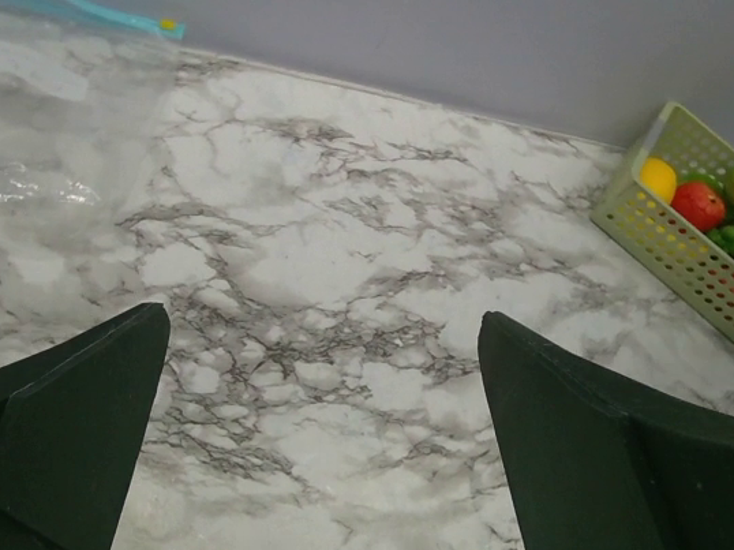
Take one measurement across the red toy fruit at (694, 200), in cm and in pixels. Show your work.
True span ≈ 6.2 cm
Edge pixels: (679, 187), (720, 222)
Span in the image = sqrt((720 - 679)^2 + (222 - 187)^2) = 54 px
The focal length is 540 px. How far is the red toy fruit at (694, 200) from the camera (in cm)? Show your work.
Depth = focal length * true span / span in the image = 540 * 6.2 / 54 = 62.0 cm
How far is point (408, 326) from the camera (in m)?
0.49
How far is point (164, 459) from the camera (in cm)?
36.7
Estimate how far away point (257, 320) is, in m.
0.44
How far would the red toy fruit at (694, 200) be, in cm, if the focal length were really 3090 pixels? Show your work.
Depth = focal length * true span / span in the image = 3090 * 6.2 / 54 = 354.8 cm
